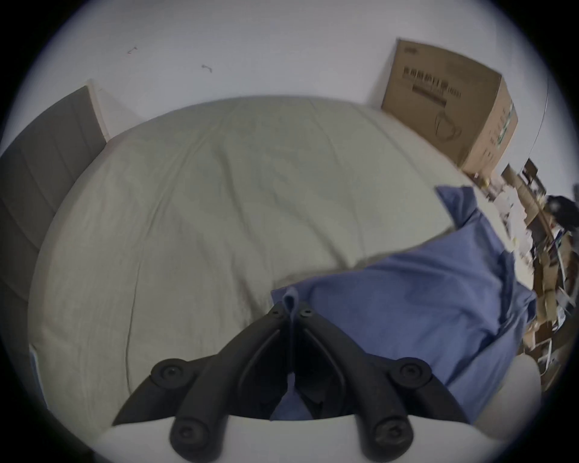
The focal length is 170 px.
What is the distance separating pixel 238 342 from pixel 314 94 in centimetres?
94.0

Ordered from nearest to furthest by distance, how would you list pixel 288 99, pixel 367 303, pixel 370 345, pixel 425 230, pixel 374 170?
1. pixel 370 345
2. pixel 367 303
3. pixel 425 230
4. pixel 374 170
5. pixel 288 99

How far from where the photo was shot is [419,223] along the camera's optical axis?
208 millimetres

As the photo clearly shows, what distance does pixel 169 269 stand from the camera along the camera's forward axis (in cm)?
14.4

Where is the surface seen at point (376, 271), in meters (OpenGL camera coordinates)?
(0.090, -0.040, -0.161)

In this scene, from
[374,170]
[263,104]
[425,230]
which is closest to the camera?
[425,230]

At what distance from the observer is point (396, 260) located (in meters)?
0.168

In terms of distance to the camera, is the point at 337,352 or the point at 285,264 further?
the point at 285,264

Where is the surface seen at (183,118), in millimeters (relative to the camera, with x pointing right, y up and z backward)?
(-368, 397, -433)

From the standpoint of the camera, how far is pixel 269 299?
14.0 cm

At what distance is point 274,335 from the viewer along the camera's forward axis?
0.241 feet

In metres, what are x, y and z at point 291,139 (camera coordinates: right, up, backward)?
(0.004, 0.188, -0.313)

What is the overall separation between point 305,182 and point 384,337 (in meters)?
0.208

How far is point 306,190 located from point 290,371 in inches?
7.78

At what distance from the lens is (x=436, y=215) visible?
22.6 cm

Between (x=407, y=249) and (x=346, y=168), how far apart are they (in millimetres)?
163

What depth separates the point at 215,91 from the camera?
1.763ft

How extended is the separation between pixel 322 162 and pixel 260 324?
0.258 metres

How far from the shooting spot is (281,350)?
77 mm

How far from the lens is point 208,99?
555mm

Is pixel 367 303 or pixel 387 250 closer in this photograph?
pixel 367 303

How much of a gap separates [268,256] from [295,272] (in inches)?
1.22

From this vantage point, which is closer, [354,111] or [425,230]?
[425,230]
